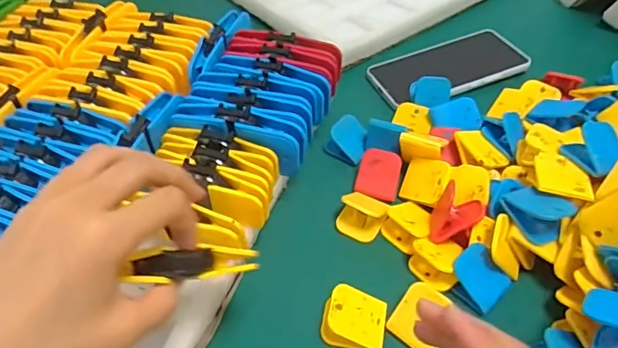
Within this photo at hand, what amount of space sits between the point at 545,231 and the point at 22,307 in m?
0.337

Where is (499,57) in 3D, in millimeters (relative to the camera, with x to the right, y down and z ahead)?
(216, -133, 563)

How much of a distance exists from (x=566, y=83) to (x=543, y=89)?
0.033 m

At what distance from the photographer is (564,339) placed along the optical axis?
0.327 metres

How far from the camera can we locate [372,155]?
438 millimetres

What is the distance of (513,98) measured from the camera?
492 mm

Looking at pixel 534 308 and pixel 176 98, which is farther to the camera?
pixel 176 98

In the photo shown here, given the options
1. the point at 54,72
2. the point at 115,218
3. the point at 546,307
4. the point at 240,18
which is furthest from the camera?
the point at 240,18

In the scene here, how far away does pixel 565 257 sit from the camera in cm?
35.9

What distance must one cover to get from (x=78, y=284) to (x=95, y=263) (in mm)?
11

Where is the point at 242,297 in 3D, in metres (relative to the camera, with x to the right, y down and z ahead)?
(-0.051, 0.094, 0.380)

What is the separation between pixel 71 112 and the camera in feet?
1.362

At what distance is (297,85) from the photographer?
17.24 inches

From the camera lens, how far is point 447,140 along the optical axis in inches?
17.46

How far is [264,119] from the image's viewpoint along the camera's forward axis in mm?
406

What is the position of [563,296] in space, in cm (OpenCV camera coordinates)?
(17.3, 8.3, 34.7)

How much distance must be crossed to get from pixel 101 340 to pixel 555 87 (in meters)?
0.465

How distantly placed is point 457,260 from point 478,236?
28 millimetres

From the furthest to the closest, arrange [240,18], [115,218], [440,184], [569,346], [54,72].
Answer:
[240,18] > [54,72] > [440,184] > [569,346] > [115,218]

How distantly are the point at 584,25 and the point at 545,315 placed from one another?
41.5cm

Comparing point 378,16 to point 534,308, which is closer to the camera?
point 534,308

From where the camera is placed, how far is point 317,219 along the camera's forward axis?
0.428 meters

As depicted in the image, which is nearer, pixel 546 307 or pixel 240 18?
pixel 546 307
